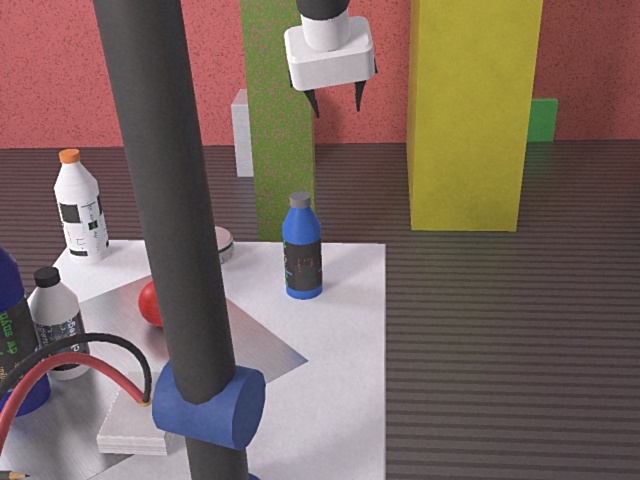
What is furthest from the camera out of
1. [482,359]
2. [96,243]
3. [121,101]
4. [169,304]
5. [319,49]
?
[482,359]

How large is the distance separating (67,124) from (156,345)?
2.783 meters

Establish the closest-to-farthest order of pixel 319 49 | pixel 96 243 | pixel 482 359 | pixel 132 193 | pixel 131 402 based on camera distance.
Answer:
1. pixel 319 49
2. pixel 131 402
3. pixel 96 243
4. pixel 482 359
5. pixel 132 193

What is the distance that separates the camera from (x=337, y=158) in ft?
11.051

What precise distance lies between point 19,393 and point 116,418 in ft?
0.509

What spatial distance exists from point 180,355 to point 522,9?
205.7 centimetres

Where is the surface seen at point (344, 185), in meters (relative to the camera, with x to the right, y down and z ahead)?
(0.104, -0.231, 3.115)

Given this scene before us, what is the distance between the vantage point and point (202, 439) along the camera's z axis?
645 millimetres

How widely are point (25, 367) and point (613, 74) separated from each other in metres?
3.286

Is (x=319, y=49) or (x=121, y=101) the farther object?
(x=319, y=49)

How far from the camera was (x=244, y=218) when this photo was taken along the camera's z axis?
9.444 ft

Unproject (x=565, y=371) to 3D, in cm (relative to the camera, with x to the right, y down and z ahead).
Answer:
(67.8, 36.3, 203.1)

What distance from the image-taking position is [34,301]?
0.913m

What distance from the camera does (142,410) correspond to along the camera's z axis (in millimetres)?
863

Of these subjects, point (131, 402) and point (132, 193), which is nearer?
point (131, 402)

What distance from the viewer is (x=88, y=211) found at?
117.3 centimetres

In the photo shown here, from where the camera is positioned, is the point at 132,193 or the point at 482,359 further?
the point at 132,193

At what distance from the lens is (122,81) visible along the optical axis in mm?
477

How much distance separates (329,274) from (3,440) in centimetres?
59.7

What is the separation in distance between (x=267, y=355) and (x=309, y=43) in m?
0.425

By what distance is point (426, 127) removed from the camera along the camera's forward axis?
2.548 metres

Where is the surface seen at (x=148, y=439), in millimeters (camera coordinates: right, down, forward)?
(-192, 224, 824)

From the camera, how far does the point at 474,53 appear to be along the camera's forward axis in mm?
2410
